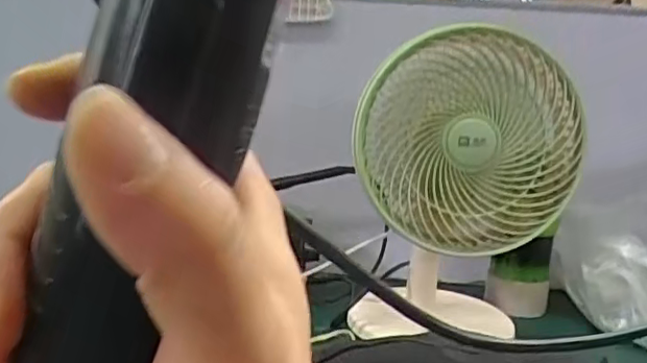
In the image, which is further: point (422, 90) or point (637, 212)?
point (637, 212)

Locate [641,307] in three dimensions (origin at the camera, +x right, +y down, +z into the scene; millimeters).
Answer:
(383, 151, 767)

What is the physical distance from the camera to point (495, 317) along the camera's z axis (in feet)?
2.560

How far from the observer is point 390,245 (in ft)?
2.498

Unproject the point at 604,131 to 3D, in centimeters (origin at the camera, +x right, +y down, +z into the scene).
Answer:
(32.0, -5.6, 72.6)

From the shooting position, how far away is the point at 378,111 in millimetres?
656

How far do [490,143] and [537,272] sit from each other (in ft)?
0.893

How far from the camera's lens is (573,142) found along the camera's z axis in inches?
25.00

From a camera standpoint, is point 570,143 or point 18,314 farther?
point 570,143

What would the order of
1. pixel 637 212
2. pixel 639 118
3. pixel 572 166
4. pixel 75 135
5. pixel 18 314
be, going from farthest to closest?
pixel 637 212
pixel 639 118
pixel 572 166
pixel 18 314
pixel 75 135

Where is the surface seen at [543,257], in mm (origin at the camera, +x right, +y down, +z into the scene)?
(276, 95, 800)

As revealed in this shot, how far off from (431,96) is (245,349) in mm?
553

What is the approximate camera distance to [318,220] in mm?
935

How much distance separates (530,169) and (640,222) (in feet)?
1.045

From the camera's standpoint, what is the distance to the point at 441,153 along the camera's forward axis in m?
0.629

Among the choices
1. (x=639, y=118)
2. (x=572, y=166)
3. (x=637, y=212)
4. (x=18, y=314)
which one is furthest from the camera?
(x=637, y=212)

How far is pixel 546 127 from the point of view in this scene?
63.3cm

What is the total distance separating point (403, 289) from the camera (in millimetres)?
829

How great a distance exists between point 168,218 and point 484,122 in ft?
1.777

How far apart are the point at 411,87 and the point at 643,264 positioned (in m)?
0.388

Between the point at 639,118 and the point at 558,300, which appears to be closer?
the point at 639,118

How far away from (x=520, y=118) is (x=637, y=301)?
31.6cm

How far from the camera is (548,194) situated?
62.9 centimetres
